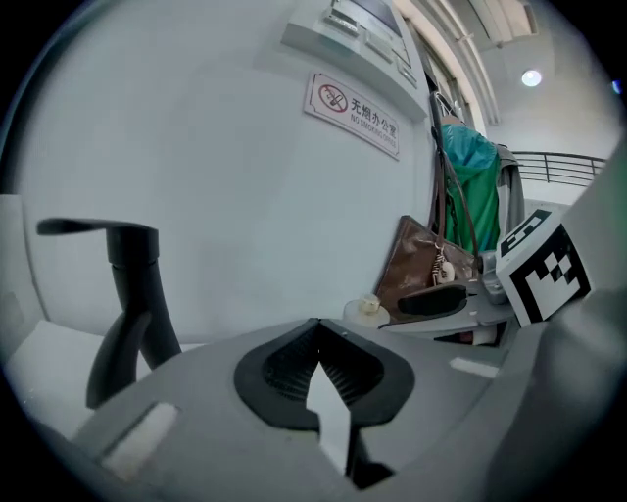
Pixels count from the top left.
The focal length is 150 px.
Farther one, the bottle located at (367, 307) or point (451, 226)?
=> I'd go with point (451, 226).
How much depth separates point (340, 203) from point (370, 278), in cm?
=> My estimate is 7.2 centimetres.
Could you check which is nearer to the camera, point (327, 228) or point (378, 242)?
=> Point (327, 228), it seems.
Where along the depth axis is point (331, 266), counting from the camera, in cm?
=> About 26.1 centimetres.
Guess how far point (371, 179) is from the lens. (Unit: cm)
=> Around 26.9 centimetres.
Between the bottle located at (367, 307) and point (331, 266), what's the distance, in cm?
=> It comes to 9.9 centimetres.
